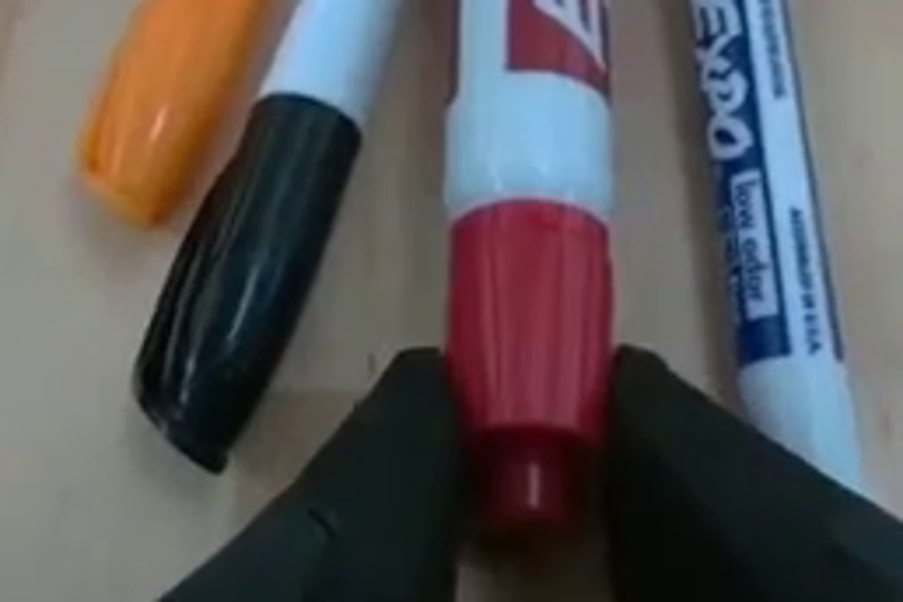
Depth-wise, the red cap at pixel (x=533, y=274) or the orange-capped marker at pixel (x=183, y=50): which comes first?
Answer:
the red cap
From the image, estimate how long the red cap at pixel (x=533, y=274) really is. Give it in centimetres.
Answer:
2.9 centimetres
Depth reading at the red-capped marker at pixel (x=526, y=131)? Give it in centimetres.
Answer:
10.7 centimetres
Jaw opening for the red cap at pixel (x=533, y=274)? Give it in centimetres.
Answer:
1.3 centimetres
